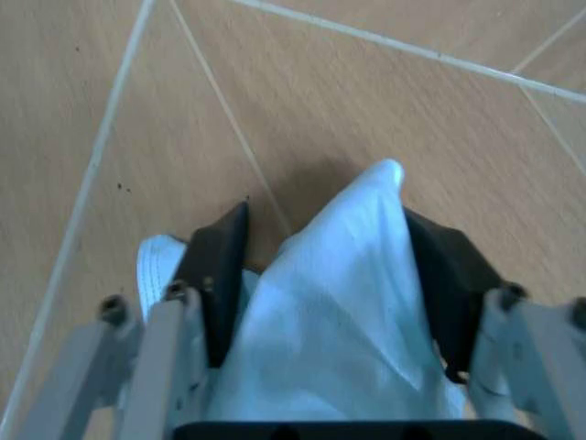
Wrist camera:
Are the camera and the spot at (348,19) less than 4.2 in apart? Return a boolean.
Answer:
False
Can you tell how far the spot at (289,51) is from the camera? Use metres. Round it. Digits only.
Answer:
0.15
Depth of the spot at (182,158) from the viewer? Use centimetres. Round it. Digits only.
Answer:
14
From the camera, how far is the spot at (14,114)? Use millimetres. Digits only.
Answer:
139
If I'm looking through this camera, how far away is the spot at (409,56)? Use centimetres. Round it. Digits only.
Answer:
16
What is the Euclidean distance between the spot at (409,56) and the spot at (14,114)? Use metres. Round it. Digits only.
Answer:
0.20
